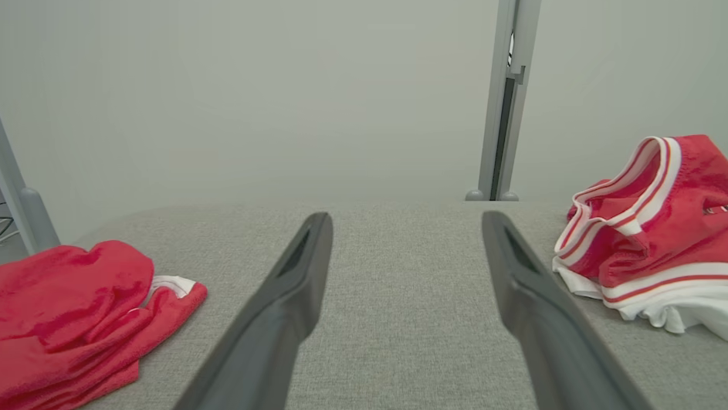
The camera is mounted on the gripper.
Kindly provide the distance between the spot at (x=340, y=252) and the spot at (x=523, y=265). (Unit: cm) Round it. Use a full sentence.

As the crow flies, the spot at (x=340, y=252) to the spot at (x=523, y=265) is 29 cm.

Compare the depth of the spot at (x=340, y=252) and the spot at (x=722, y=113). Which is farther? Use a full sentence.

Looking at the spot at (x=340, y=252) and the spot at (x=722, y=113), the one further back is the spot at (x=722, y=113).

Is the spot at (x=256, y=306) nearer the camera than the spot at (x=333, y=381), or is it the reverse? Use a full sentence.

Between the spot at (x=256, y=306) and the spot at (x=333, y=381), the one closer to the camera is the spot at (x=256, y=306).

Camera-to-spot at (x=134, y=231) range in cm? Round it. Use a full sentence.

Judging by eye, the spot at (x=134, y=231) is 45 cm from the camera.

What distance separates the spot at (x=115, y=180) from the camera in cm? Round it. Use a full sentence.

The distance from the camera to the spot at (x=115, y=180) is 85 cm.

camera to the spot at (x=523, y=265) distance pls
(Unit: cm) Round it. Use a full sentence.

Judging by eye, the spot at (x=523, y=265) is 8 cm from the camera.

Judging from the image, how far is the spot at (x=333, y=381) from the spot at (x=134, y=231) in cm? Round it. Use a full sentence.

The distance of the spot at (x=333, y=381) from the spot at (x=134, y=231) is about 32 cm.

How far would I have to move to get from the spot at (x=256, y=306) to the spot at (x=722, y=113) in a straight line in cm? Round it. Use a full sentence.

The actual distance between the spot at (x=256, y=306) and the spot at (x=722, y=113) is close to 97 cm.

